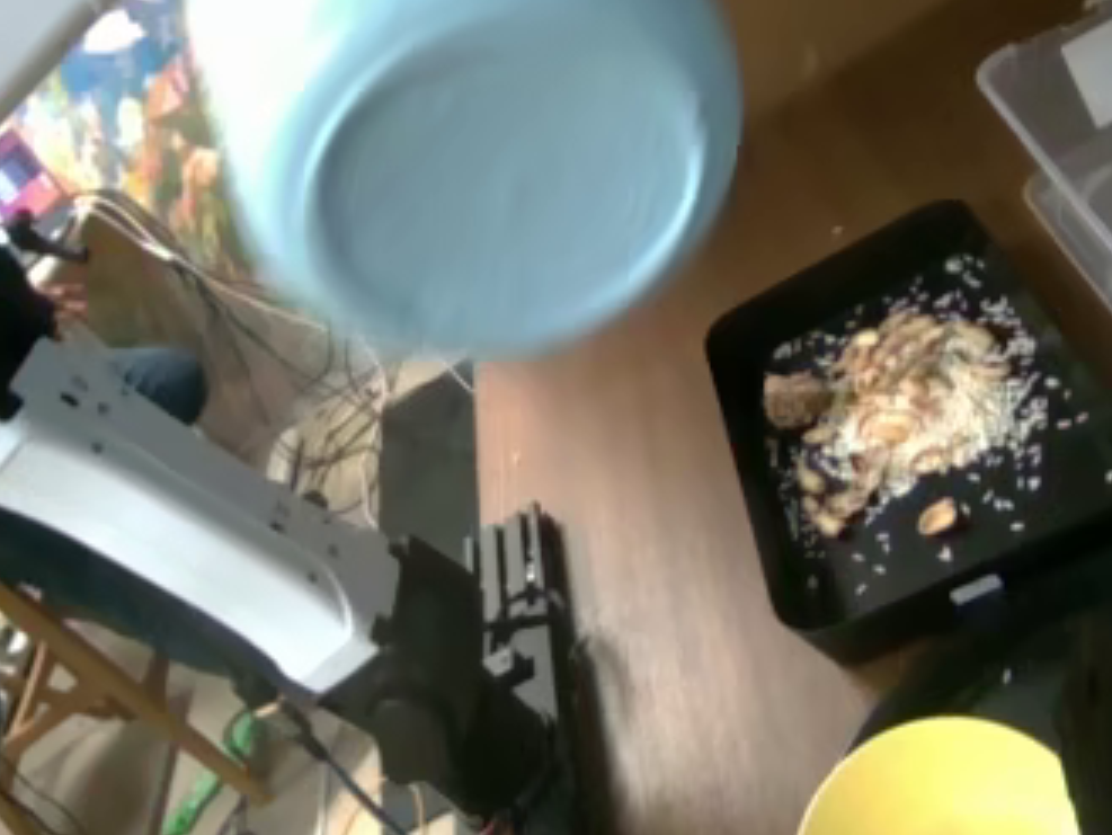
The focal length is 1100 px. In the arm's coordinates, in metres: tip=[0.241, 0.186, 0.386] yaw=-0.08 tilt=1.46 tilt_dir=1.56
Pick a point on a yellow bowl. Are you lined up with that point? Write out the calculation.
Yellow bowl: at (944, 796)
Spot straight below the gripper: below the image
Gap right in the image ≈ -0.040 m
Gap up in the image ≈ 0.198 m
Image right, in the arm's axes = (cos(yaw), sin(yaw)) = (cos(-0.08), sin(-0.08)) = (0.997, -0.080)
Image up, in the arm's axes = (-sin(yaw), cos(yaw)) = (0.080, 0.997)
Move = gap right × image right + gap up × image up = -0.040 × (0.997, -0.080) + 0.198 × (0.080, 0.997) = (-0.024, 0.201) m
New position = tip + move = (0.241, 0.186) + (-0.024, 0.201) = (0.217, 0.387) m
Distance to move = √((-0.024)² + 0.201²) = 0.202 m
Lined up (within 0.02 m)? 0.202 ≥ 0.02, so no
